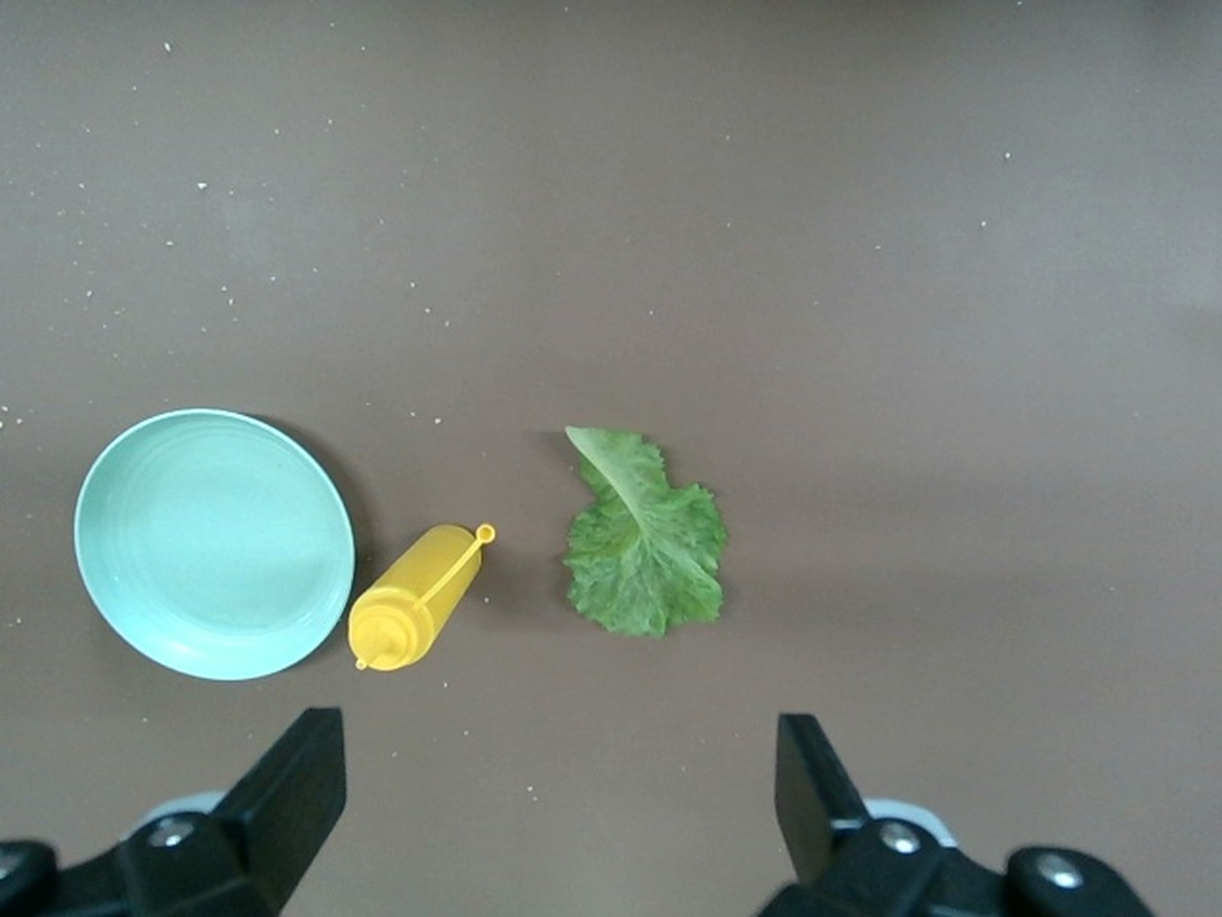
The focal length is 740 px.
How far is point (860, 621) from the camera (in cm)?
54.9
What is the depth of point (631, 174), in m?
0.495
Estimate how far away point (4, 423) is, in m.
0.528
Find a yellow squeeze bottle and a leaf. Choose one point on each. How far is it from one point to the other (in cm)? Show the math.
Yellow squeeze bottle: pixel (401, 612), depth ~ 39.1 cm
Leaf: pixel (646, 543), depth ~ 52.3 cm
Difference in the image plane ~ 13.7 cm
Depth difference = 52.3 - 39.1 = 13.2 cm
Distance = sqrt(difference in the image plane**2 + depth difference**2) = sqrt(13.7**2 + 13.2**2) = 19.0 cm
